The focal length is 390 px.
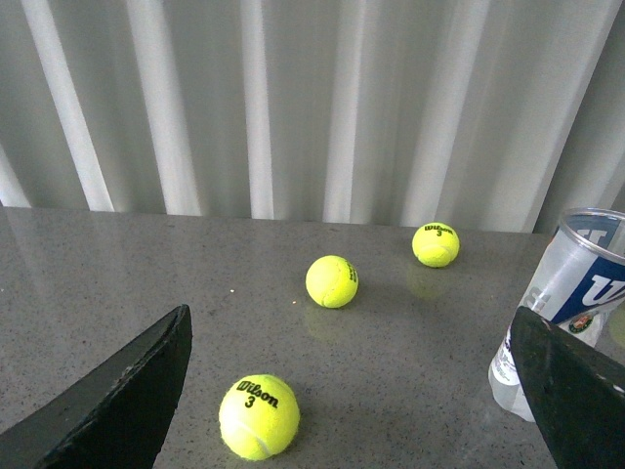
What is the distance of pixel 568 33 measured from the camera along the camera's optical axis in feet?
1.766

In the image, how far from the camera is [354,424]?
37.0 centimetres

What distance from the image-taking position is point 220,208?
2.414 ft

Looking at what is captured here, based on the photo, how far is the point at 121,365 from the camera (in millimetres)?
75

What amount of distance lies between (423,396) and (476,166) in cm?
42.4

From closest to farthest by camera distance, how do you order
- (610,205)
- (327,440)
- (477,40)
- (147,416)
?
(147,416) < (327,440) < (477,40) < (610,205)

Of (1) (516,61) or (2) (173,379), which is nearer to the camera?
(2) (173,379)

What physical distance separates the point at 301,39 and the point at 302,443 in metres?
0.516

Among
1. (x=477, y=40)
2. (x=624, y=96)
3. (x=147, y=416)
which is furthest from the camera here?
(x=624, y=96)

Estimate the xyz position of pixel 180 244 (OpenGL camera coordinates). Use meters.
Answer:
(-0.212, -0.007, -0.625)

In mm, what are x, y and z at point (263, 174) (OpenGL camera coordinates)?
(-83, 112, -664)

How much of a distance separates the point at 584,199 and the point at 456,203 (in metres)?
0.222

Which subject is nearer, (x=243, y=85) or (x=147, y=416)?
(x=147, y=416)

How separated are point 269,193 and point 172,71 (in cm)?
24.1

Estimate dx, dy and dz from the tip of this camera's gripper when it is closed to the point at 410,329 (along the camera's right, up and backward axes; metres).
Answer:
(0.114, -0.090, -0.385)

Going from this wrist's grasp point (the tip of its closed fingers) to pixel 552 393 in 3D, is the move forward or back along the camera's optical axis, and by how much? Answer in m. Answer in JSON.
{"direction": "back", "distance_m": 0.017}

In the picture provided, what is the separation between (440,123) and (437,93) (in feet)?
0.152

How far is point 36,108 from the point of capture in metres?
0.633

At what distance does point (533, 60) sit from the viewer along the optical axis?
1.866 ft

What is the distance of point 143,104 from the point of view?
62.0 cm

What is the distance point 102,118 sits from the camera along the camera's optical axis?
2.029ft

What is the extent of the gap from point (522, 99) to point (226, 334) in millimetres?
561

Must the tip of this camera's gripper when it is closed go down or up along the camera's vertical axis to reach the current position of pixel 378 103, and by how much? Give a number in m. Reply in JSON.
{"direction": "up", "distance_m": 0.232}

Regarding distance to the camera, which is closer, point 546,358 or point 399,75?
point 546,358

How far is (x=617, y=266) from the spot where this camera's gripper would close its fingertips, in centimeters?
27.2

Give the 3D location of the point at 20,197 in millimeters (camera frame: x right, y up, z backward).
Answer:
(-533, 77, -704)

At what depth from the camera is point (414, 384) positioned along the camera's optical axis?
41.4 centimetres
